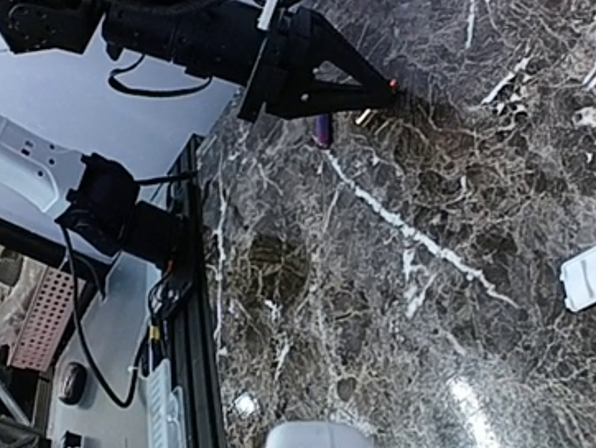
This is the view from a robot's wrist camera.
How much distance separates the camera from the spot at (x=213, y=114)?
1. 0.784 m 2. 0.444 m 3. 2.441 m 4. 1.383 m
1
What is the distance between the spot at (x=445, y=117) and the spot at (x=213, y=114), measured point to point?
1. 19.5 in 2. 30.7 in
1
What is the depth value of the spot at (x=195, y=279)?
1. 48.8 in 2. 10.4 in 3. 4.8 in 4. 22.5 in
4
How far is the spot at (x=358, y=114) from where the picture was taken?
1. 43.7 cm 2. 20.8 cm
1
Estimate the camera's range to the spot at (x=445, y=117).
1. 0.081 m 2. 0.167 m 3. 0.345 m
3
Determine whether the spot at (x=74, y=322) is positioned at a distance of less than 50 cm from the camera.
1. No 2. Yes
1
